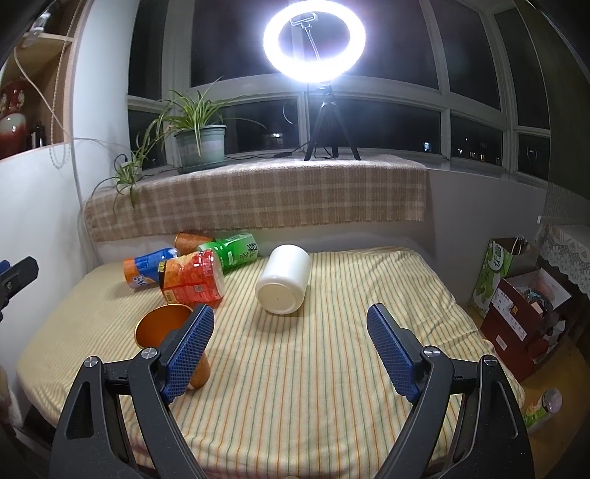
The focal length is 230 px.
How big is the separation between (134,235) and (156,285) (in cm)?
19.4

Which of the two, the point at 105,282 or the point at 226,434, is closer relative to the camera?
the point at 226,434

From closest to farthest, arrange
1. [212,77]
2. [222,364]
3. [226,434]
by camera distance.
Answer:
[226,434] < [222,364] < [212,77]

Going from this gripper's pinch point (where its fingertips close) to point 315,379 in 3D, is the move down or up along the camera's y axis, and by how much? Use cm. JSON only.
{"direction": "down", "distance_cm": 11.1}

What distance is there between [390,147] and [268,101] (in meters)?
0.729

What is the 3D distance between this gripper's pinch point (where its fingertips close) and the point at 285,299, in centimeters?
17.6

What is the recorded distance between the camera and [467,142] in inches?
40.80

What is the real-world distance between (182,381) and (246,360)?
0.198 meters

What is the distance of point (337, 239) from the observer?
495 mm

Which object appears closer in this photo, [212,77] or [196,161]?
[196,161]

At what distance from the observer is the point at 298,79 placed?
1.443ft

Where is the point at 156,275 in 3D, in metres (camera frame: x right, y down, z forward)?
(-0.260, 0.059, 0.382)

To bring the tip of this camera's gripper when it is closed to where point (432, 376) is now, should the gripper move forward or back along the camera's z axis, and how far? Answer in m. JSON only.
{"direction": "back", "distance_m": 0.074}

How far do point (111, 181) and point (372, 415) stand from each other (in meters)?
0.900

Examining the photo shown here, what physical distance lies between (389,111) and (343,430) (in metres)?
1.376

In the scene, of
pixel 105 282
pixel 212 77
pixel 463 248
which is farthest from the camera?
pixel 212 77

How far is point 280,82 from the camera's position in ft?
3.070

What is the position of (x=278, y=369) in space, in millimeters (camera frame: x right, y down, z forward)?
(-14, 143, 232)

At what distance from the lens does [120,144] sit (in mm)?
601

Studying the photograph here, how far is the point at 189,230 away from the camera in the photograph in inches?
19.20

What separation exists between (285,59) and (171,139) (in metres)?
0.872

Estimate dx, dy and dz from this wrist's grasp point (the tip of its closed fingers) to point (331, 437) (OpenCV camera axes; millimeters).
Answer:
(37, 141, 21)

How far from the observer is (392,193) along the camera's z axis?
0.445 m

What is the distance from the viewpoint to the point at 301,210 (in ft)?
1.524

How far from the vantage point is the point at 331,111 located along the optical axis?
18.25 inches

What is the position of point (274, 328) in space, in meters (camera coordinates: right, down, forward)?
(-0.022, 0.114, 0.295)

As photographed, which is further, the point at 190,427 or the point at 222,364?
the point at 222,364
